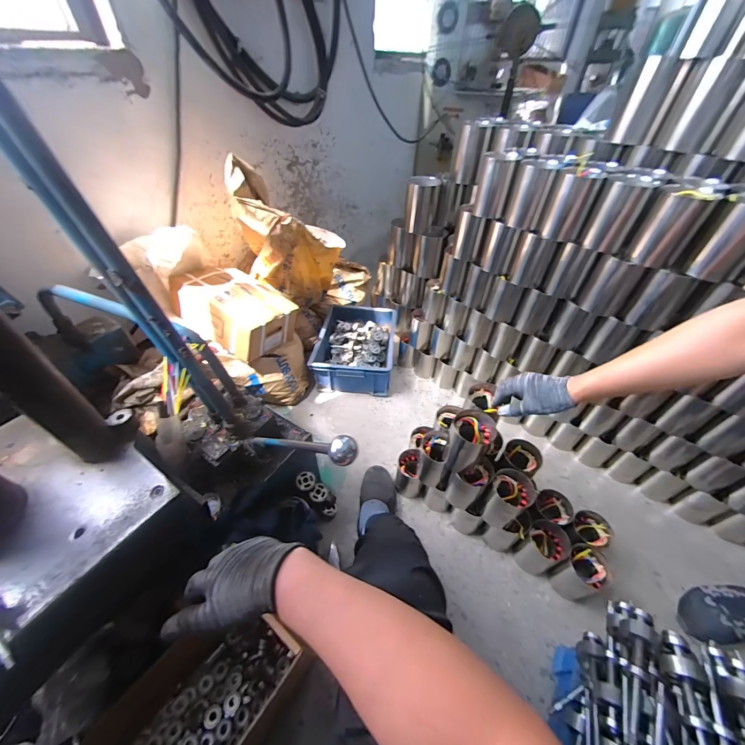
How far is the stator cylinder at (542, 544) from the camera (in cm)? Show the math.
Edge pixels: (559, 526), (529, 574)
True span ≈ 14.7 cm
Span in pixels = √((559 − 529)² + (574 − 526)²) = 57 px
Focal length ≈ 320 px
Depth = focal length × true span ÷ span in pixels = 320 × 14.7 ÷ 57 = 82.5 cm
